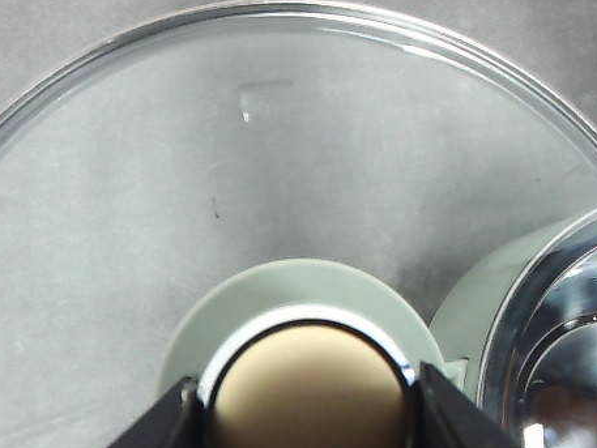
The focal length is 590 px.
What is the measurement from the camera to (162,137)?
0.437 meters

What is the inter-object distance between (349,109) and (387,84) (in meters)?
0.035

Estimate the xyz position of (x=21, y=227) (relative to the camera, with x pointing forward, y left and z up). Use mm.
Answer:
(417, 190, -3)

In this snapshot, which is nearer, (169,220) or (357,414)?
(357,414)

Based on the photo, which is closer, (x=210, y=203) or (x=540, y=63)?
(x=210, y=203)

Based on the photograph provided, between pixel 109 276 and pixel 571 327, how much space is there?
0.970 ft

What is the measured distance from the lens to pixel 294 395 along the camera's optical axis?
0.370ft

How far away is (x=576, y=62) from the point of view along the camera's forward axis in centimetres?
45.6

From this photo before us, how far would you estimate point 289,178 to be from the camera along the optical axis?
1.414ft

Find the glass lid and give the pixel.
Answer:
(273, 192)

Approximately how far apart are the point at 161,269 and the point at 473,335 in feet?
0.712

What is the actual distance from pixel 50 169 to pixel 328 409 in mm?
372

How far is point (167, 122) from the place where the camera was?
0.440 m

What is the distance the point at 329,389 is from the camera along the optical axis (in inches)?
4.44

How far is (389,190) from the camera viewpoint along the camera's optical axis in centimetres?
43.0

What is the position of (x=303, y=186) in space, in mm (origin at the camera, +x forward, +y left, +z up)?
(430, -4, 27)

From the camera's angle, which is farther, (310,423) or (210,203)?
(210,203)

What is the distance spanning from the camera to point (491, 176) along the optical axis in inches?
17.02
